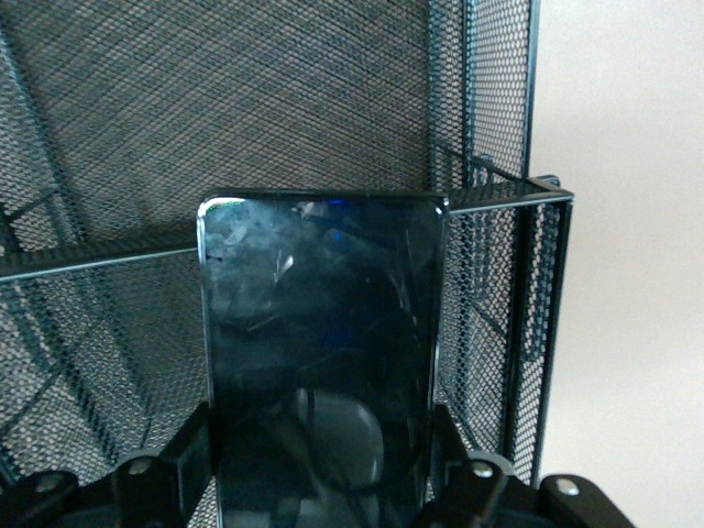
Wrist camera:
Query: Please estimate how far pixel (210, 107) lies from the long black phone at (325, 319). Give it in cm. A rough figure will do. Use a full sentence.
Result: Going straight from pixel (210, 107) to the long black phone at (325, 319) covers 19 cm.
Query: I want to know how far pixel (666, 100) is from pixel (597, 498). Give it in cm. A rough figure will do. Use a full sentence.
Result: The distance separating pixel (666, 100) and pixel (597, 498) is roughly 32 cm.
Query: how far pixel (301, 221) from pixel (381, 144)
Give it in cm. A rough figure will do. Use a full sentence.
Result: The straight-line distance between pixel (301, 221) and pixel (381, 144) is 18 cm.
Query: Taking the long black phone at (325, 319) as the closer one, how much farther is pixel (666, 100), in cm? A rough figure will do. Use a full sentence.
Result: The depth gap between the long black phone at (325, 319) and the farther pixel (666, 100) is 18 cm.
